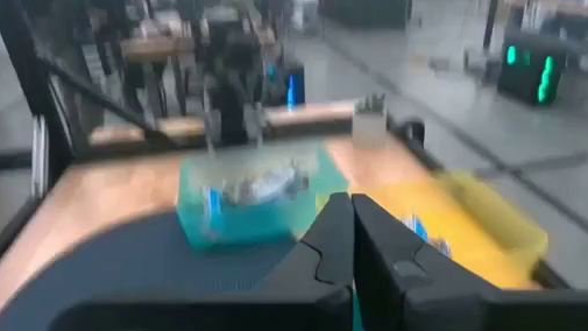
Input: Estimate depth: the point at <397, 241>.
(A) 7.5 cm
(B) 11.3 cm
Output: A
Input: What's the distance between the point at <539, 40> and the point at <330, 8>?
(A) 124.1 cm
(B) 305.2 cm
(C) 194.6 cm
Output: B
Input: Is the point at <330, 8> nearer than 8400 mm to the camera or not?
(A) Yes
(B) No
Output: A
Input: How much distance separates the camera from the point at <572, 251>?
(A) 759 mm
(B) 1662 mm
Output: B
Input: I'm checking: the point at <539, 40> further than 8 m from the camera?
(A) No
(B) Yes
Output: A
